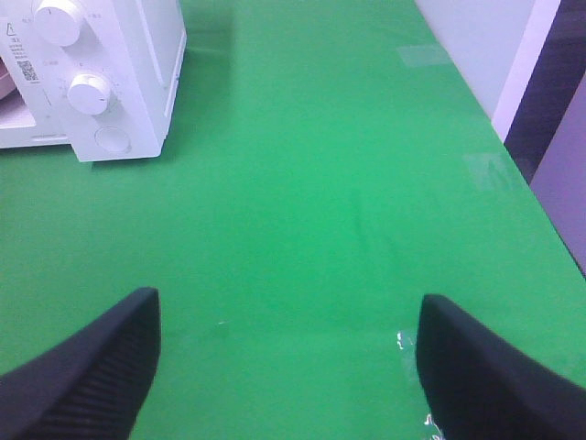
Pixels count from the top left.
Question: hey which is further back, pixel (120,97) or pixel (536,335)
a: pixel (120,97) b: pixel (536,335)
Answer: a

Question: hey which is further back, pixel (61,191) or pixel (504,308)
a: pixel (504,308) b: pixel (61,191)
Answer: b

Question: hey which is further back, pixel (58,398) or pixel (411,105)
a: pixel (411,105) b: pixel (58,398)
Answer: a

